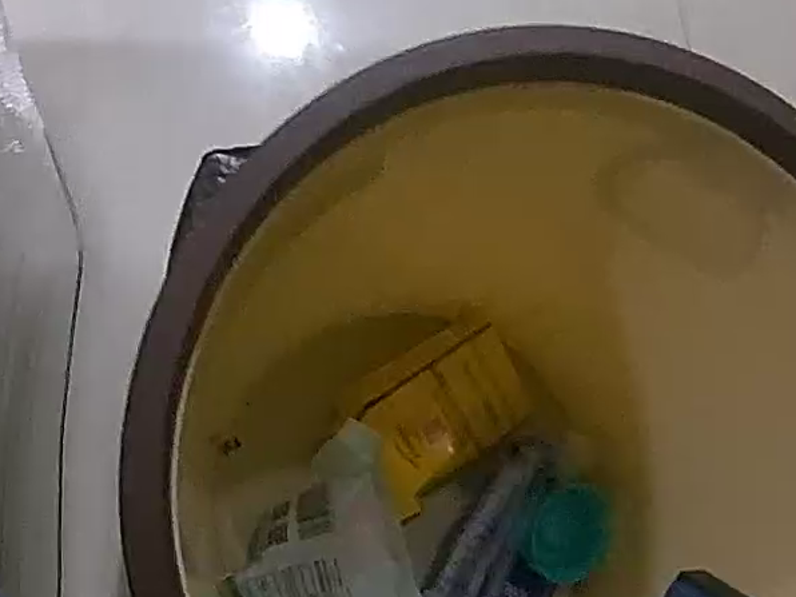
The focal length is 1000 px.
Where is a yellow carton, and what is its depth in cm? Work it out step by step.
Location: (448, 397)
Edges: (406, 353), (471, 461)
Size in the image = sqrt((471 - 406)**2 + (461 - 353)**2) = 126 px
Actual size ~ 6.0 cm
Distance from the camera = focal length * actual size / size in the image = 1000 * 6.0 / 126 = 47.6 cm
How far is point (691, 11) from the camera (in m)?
0.864
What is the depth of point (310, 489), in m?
0.453
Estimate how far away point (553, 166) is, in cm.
31.7
